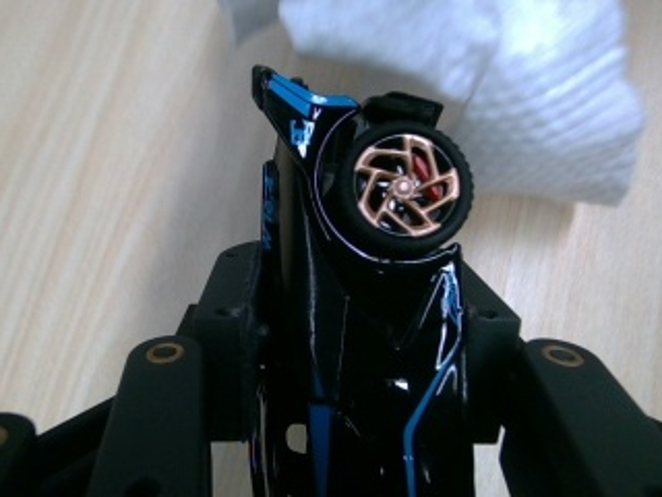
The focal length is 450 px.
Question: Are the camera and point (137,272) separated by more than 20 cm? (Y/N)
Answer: N

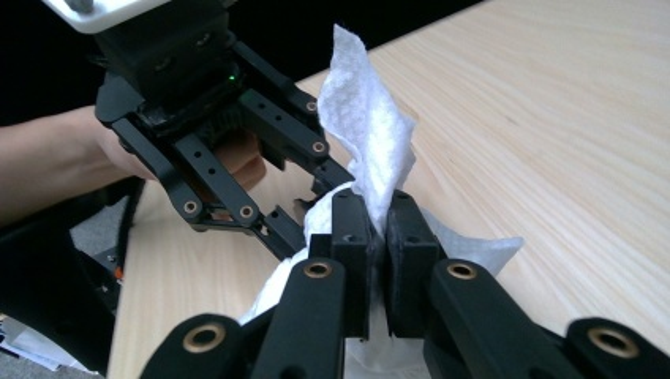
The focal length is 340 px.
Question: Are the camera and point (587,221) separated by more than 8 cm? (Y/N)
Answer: Y

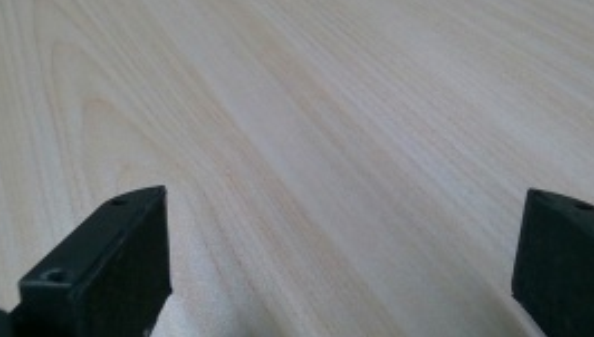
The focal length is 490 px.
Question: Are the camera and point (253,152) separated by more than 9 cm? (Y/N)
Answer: Y

